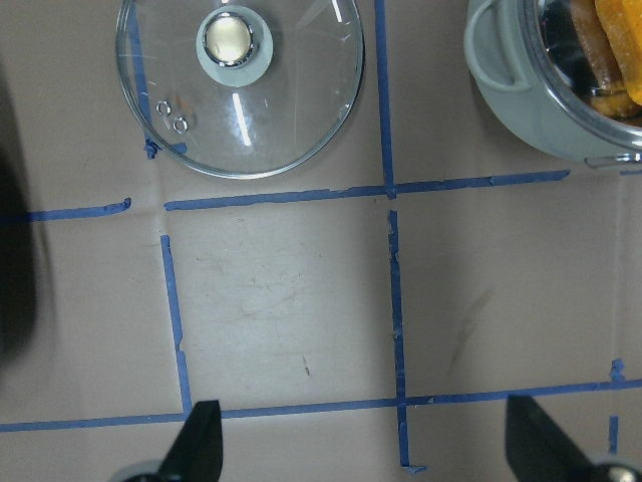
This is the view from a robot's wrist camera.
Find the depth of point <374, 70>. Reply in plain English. Approximately 18.1 inches.
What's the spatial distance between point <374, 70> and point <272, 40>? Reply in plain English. It comes to 4.1 inches.
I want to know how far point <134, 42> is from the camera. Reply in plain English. 18.0 inches from the camera.
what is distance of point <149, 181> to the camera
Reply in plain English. Looks like 18.9 inches.
